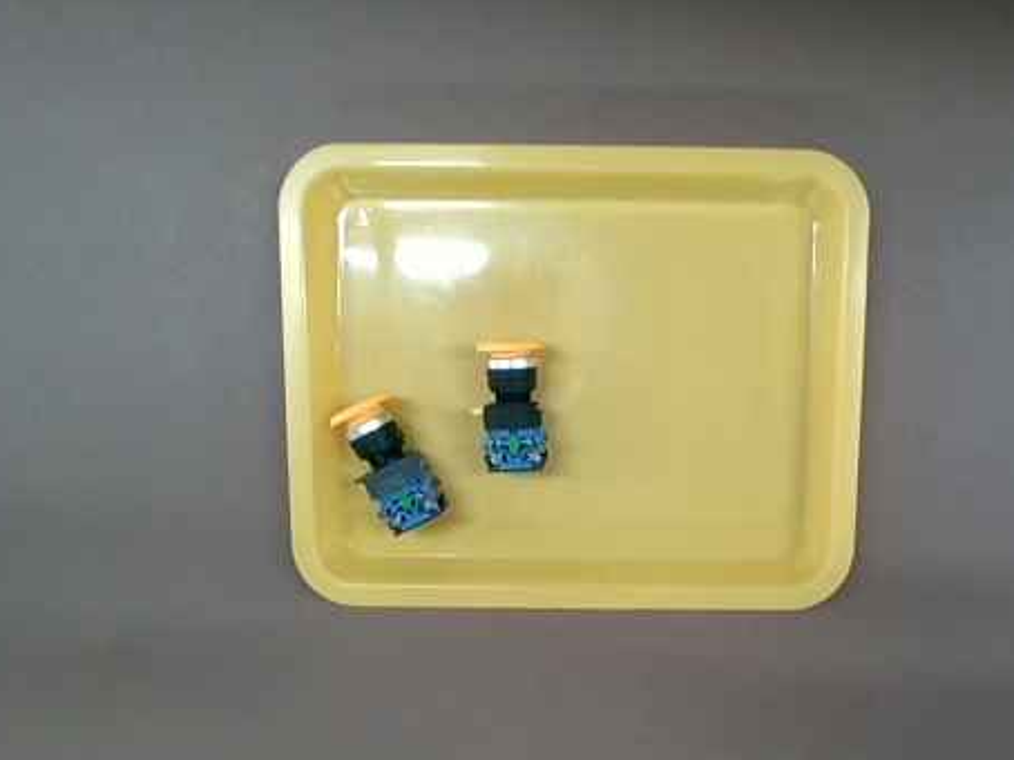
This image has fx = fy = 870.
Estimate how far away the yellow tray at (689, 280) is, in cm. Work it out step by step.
Actual span ≈ 33.7 cm
Edges: (287, 376), (861, 376)
Span in the image = 861 - 287 = 574 px
Depth = focal length · actual span / span in the image = 870 · 33.7 / 574 = 51.1 cm
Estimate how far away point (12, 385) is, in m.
0.524
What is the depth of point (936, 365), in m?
0.528
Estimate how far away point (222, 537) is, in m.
0.539
